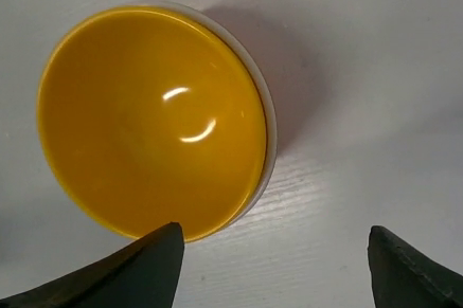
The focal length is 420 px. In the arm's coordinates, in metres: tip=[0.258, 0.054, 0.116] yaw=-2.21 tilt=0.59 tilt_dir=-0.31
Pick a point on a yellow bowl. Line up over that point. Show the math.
Yellow bowl: pixel (156, 116)
Spot straight below the gripper: (319, 158)
Gap right in the picture ~ -0.086 m
Gap up in the picture ~ 0.027 m
Picture right, in the arm's axes = (cos(yaw), sin(yaw)) = (cos(-2.21), sin(-2.21)) = (-0.597, -0.803)
Picture up, in the arm's axes = (-sin(yaw), cos(yaw)) = (0.803, -0.597)
Move = gap right * picture right + gap up * picture up = -0.086 * (-0.597, -0.803) + 0.027 * (0.803, -0.597) = (0.073, 0.053) m
Goal = tip + move = (0.258, 0.054) + (0.073, 0.053) = (0.331, 0.107) m
Length of the move = sqrt(0.073**2 + 0.053**2) = 0.090 m
Already lined up (within 0.02 m)? 0.090 >= 0.02, so no
